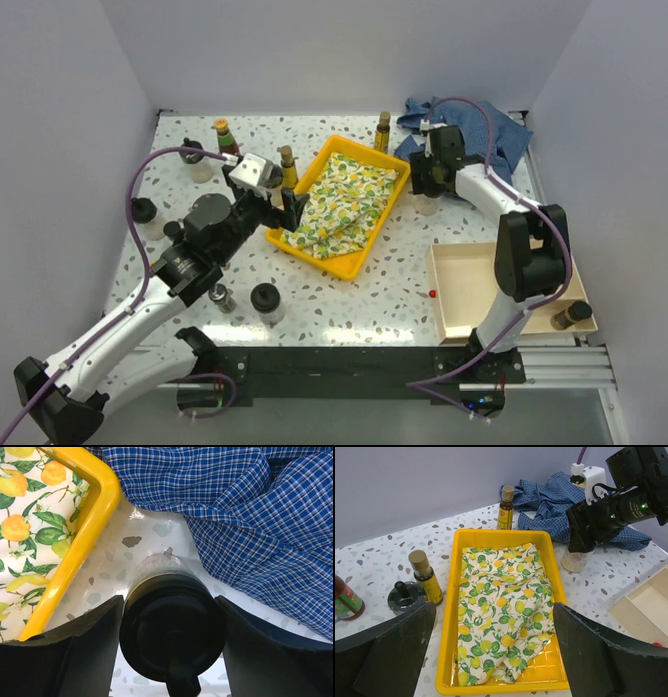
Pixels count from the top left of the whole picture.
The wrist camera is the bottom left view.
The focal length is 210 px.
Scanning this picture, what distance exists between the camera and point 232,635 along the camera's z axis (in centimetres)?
10.9

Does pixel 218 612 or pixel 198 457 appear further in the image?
pixel 198 457

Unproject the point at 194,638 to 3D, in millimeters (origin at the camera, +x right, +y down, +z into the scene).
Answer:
(13, 35, 112)

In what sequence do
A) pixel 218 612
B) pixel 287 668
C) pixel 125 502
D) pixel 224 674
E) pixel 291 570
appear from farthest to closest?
pixel 224 674 > pixel 125 502 > pixel 291 570 > pixel 218 612 > pixel 287 668

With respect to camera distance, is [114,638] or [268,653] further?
[114,638]

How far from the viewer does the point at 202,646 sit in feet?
0.38

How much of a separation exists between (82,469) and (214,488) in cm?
9.3

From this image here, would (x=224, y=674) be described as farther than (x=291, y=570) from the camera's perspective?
Yes

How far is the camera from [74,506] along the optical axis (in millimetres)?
166

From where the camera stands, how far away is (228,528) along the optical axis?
14.2 cm

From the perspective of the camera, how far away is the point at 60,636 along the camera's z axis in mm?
76

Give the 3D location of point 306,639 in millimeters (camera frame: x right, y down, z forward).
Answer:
(48, 23, 71)

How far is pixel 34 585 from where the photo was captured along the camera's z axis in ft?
0.57

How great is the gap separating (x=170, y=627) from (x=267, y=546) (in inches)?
3.20

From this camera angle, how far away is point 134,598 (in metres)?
0.11

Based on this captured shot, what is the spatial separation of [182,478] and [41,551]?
135 millimetres

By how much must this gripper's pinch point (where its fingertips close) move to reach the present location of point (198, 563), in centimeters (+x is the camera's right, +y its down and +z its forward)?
(3.0, -3.1, 6.8)

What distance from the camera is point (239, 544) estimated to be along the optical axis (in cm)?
14.3

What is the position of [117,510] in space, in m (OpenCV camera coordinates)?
(-0.051, -0.063, 0.198)

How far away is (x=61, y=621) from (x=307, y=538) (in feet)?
0.77

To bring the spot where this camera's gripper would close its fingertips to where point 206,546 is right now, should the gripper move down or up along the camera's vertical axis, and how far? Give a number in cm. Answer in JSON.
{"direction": "up", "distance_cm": 4.2}

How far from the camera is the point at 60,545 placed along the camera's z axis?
175 mm

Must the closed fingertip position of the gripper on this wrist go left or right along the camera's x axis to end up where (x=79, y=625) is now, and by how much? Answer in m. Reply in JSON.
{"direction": "left", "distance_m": 0.039}

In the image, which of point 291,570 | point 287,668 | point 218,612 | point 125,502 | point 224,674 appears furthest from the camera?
point 224,674

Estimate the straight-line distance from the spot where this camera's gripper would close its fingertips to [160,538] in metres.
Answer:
0.08

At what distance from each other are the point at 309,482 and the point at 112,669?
16.4 centimetres

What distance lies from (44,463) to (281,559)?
19.4 centimetres
